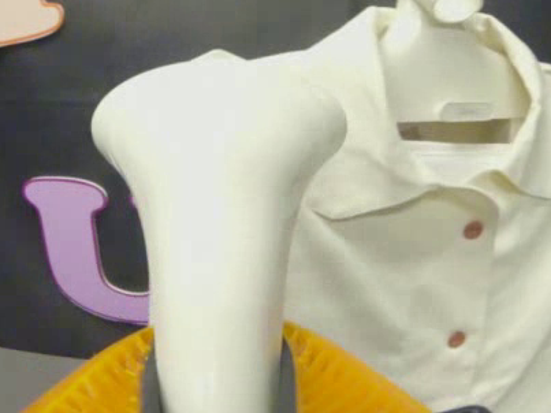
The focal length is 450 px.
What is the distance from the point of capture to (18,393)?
41.4 cm

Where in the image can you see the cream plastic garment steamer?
(216, 203)

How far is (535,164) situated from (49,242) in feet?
2.216

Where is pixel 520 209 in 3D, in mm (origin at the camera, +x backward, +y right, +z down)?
(-292, 177, 10)

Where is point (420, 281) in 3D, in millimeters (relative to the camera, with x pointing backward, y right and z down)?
(-288, 97, 60)

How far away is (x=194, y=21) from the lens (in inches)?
23.77

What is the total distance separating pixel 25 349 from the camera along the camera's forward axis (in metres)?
0.697

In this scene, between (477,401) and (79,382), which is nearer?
(79,382)

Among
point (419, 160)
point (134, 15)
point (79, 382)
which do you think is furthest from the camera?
point (134, 15)

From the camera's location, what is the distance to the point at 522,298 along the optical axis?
0.309 metres

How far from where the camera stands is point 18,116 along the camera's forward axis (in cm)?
60.5

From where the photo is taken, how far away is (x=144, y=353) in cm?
11.8

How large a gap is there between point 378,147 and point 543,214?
161 mm

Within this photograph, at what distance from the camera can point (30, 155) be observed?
624mm

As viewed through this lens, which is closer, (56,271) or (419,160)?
(419,160)

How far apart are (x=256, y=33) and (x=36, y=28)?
0.349 m

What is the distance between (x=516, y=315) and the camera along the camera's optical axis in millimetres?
309

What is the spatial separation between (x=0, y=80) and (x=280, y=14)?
462 mm

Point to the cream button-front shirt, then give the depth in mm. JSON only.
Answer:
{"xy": [487, 244], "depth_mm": 290}
